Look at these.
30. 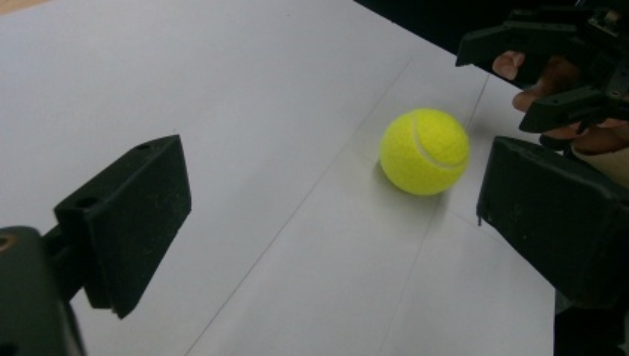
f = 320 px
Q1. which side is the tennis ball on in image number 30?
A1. right

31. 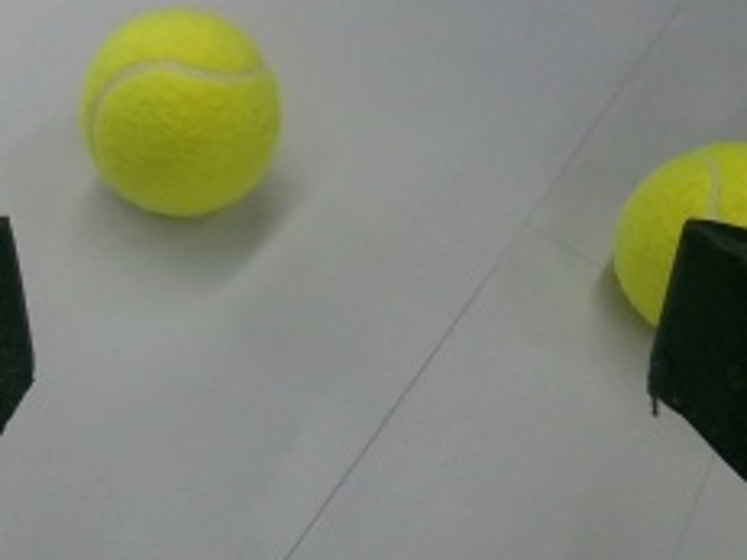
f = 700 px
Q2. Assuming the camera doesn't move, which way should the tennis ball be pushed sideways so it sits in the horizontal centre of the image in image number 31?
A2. right

